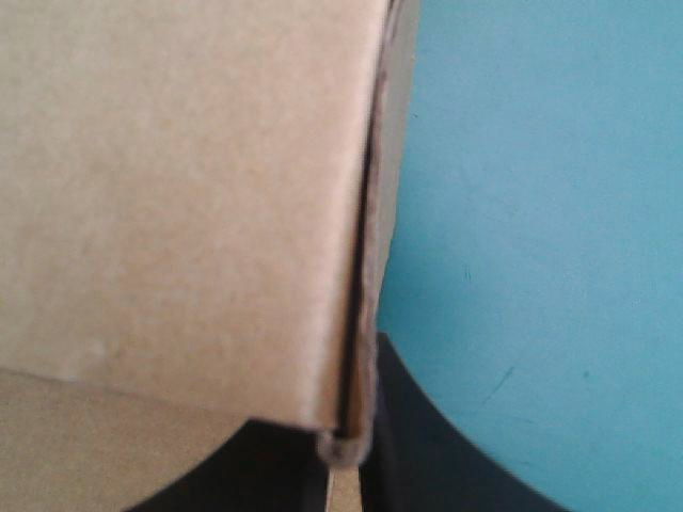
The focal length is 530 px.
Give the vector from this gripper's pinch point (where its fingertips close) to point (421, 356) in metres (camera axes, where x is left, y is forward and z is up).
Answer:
(-0.040, 0.146, -0.032)

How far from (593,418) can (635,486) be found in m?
0.04

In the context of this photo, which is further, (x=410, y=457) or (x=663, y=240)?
(x=663, y=240)

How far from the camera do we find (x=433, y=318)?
267mm

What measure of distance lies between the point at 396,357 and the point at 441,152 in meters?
0.18

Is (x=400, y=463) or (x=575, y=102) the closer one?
(x=400, y=463)

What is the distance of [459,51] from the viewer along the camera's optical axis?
0.874 ft

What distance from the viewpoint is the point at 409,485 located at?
64 millimetres

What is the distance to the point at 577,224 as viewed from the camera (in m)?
0.26

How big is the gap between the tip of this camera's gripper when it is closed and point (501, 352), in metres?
0.16

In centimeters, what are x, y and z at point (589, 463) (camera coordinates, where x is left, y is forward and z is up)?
(-12.1, 25.9, -11.3)

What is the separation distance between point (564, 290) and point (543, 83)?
4.03 inches

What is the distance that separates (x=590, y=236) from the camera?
0.26 m

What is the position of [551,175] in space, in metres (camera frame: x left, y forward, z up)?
(-0.104, 0.261, 0.027)

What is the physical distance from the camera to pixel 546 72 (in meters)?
0.26

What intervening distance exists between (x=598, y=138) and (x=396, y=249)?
111mm

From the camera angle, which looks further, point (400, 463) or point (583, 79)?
point (583, 79)

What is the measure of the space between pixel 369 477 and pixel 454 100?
21.6cm

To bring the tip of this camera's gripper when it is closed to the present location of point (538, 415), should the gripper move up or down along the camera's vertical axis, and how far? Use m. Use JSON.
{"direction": "down", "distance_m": 0.059}

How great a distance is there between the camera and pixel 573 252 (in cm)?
26.0

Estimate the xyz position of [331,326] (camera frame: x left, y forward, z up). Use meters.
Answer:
(0.001, 0.068, -0.012)

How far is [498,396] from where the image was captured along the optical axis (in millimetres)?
264

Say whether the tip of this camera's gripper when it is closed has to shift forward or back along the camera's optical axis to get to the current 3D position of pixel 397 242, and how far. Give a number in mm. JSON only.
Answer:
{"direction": "forward", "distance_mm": 147}

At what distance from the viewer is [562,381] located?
0.854 feet

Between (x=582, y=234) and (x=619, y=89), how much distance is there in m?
0.07
